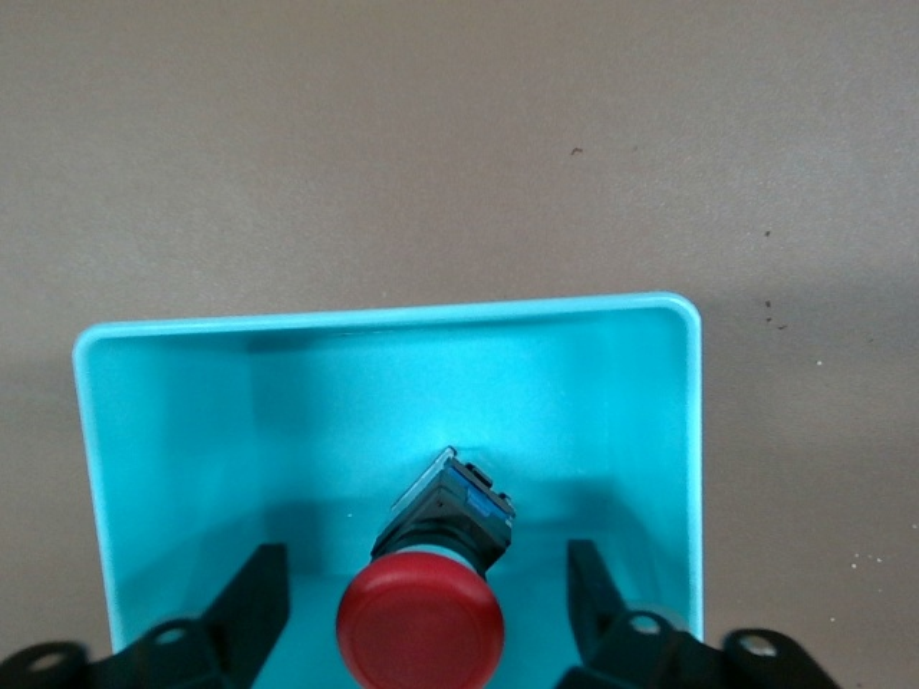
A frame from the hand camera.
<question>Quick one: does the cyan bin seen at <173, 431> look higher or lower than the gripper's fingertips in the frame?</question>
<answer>higher</answer>
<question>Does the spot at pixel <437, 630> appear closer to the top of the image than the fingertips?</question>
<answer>no</answer>
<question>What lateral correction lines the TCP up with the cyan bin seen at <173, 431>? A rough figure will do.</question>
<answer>7 centimetres left</answer>
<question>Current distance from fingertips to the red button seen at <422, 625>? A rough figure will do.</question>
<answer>5 centimetres</answer>
